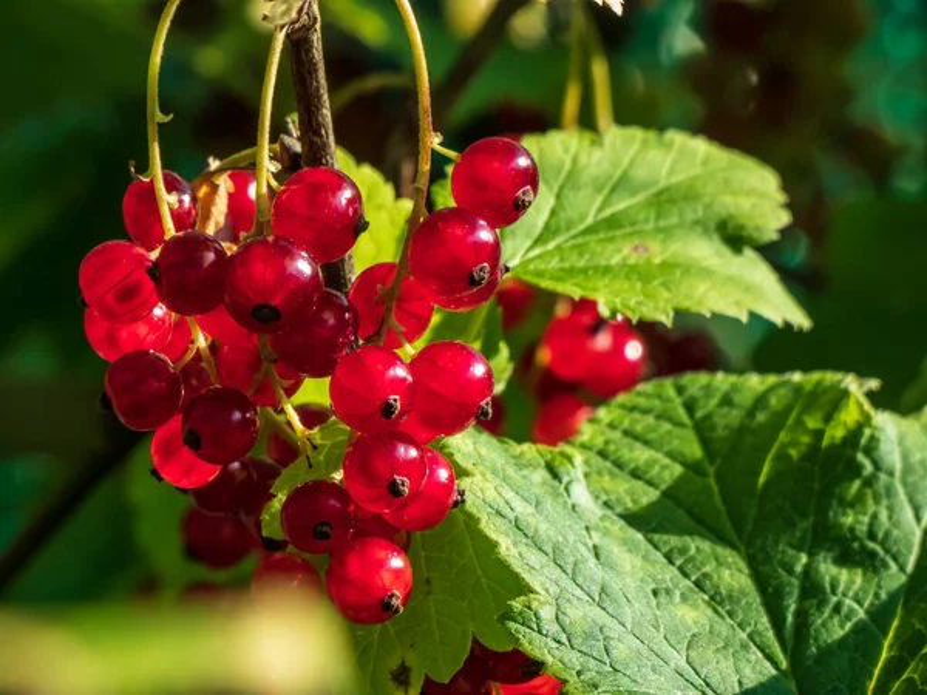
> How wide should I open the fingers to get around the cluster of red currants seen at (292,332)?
Approximately 3.8 centimetres.
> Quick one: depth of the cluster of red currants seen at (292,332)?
Approximately 17.6 centimetres.
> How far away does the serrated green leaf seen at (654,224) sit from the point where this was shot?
Approximately 23.7 centimetres.
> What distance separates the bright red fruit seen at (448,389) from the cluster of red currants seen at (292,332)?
Approximately 1.5 centimetres.
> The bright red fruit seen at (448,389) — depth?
Approximately 17.8 centimetres.
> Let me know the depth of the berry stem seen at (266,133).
Approximately 17.4 centimetres.
